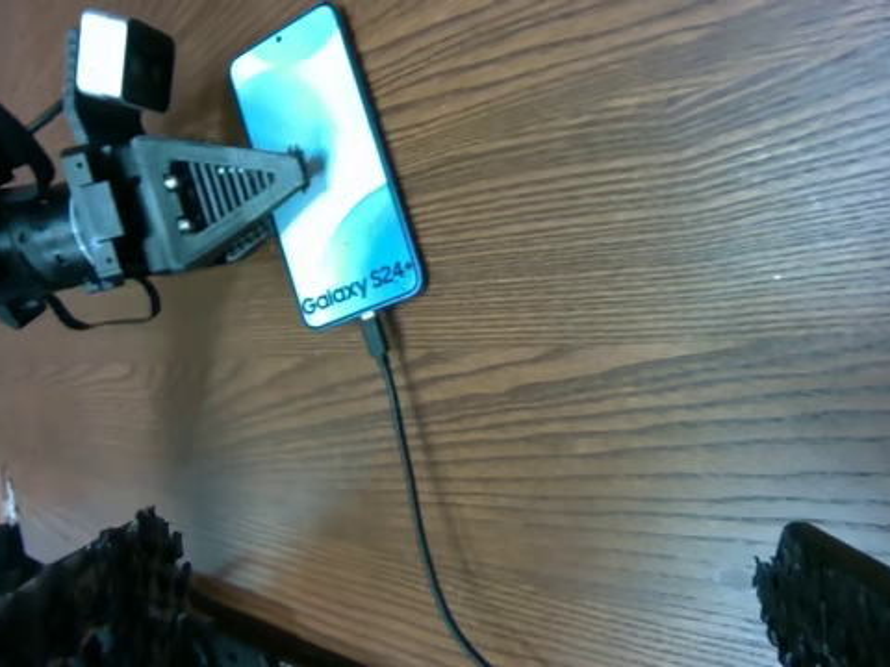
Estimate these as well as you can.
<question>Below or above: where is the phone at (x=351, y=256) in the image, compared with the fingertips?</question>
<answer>In the image, the phone at (x=351, y=256) is above the fingertips.</answer>
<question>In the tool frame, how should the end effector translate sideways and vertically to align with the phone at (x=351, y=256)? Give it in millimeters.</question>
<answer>Move 71 millimeters left and 24 millimeters down.</answer>
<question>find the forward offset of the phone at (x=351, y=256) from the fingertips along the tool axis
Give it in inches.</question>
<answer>The phone at (x=351, y=256): 9.1 inches.</answer>
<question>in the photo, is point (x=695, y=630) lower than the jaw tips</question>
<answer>Yes.</answer>
